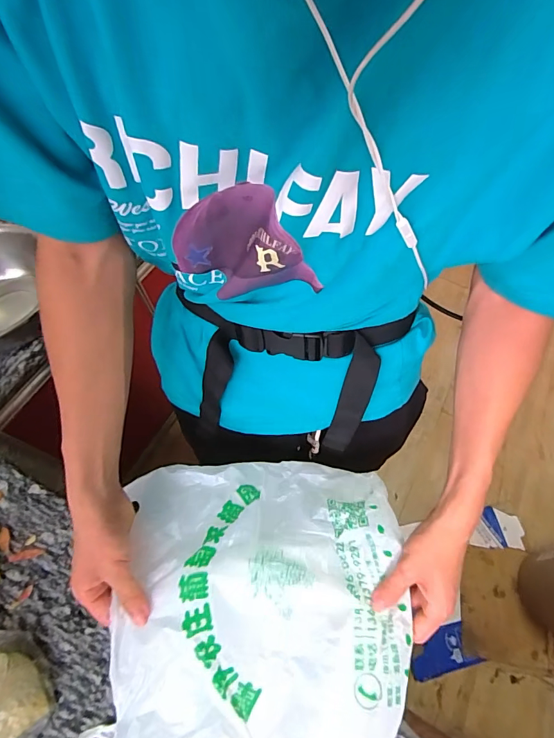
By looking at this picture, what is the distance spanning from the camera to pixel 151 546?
1.494 feet

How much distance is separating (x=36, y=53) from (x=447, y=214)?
0.768 feet

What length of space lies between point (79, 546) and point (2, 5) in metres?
0.404

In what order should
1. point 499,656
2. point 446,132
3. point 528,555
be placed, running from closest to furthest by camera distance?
point 446,132 < point 499,656 < point 528,555

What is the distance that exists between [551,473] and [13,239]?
1572 mm

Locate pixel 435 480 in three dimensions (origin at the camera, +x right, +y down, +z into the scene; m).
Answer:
(0.523, 0.352, 1.290)

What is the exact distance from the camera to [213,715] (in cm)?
39.9

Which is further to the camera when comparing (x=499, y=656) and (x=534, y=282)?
(x=499, y=656)

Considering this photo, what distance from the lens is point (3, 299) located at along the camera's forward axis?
746 millimetres

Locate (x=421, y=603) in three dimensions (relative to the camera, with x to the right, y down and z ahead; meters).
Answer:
(0.150, 0.237, 0.414)

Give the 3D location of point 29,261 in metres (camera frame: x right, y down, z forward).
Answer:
(-0.427, -0.193, 0.721)

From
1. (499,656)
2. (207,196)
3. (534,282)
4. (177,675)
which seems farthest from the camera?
(499,656)

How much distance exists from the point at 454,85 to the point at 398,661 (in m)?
0.463

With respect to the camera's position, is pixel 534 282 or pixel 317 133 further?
pixel 534 282

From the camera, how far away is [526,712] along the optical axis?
1020 millimetres

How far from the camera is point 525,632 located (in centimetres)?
109.3

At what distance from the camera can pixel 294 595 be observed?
0.419m

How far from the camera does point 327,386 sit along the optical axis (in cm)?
44.2

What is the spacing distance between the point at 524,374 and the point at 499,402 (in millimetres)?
33

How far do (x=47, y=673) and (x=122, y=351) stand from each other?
40.6cm

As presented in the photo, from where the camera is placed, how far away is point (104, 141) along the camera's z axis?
23.0 cm

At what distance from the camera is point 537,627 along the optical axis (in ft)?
3.592

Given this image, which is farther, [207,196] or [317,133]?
[207,196]
